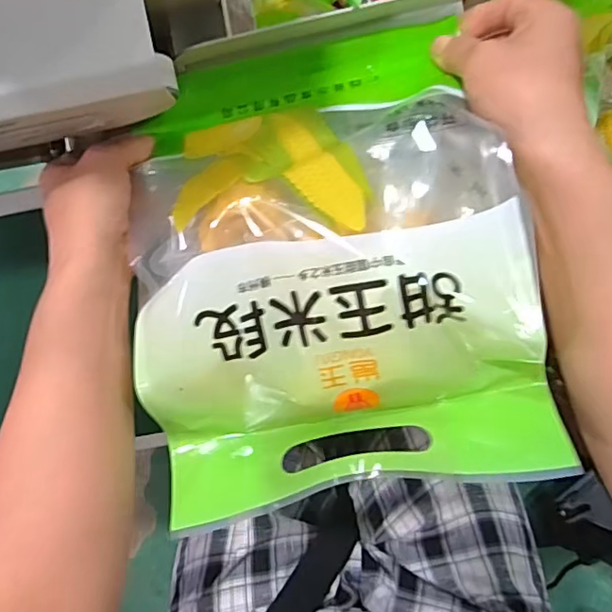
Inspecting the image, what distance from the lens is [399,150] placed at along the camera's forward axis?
1.039 ft

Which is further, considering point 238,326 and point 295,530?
point 295,530

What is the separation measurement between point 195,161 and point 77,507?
0.213m

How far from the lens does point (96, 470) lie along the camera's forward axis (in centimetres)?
30.1

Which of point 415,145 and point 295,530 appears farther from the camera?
point 295,530

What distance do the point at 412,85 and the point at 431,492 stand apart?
31.5 cm

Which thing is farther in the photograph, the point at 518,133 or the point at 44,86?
the point at 518,133

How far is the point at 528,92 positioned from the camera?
311 millimetres

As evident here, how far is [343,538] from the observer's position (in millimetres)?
491

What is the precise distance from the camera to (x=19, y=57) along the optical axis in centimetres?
25.9

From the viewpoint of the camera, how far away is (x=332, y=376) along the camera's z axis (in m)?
0.309

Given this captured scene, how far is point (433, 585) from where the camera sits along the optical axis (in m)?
0.452

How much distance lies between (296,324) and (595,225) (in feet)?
0.507

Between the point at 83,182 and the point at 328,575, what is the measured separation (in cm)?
35.8

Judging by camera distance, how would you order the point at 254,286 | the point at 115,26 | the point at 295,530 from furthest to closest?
1. the point at 295,530
2. the point at 254,286
3. the point at 115,26

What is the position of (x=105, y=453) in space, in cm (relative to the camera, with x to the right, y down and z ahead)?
(-11.2, 8.3, 30.9)

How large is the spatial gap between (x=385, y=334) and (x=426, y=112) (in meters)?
0.121

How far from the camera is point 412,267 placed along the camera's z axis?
28.8 cm

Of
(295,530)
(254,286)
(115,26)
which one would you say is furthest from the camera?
(295,530)

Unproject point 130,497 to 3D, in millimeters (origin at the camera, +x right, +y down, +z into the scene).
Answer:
(-103, 113, 325)

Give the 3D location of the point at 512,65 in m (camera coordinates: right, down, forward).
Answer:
(0.107, -0.126, 0.317)

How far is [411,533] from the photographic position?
47.9 centimetres

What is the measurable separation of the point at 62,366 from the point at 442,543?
0.338 meters
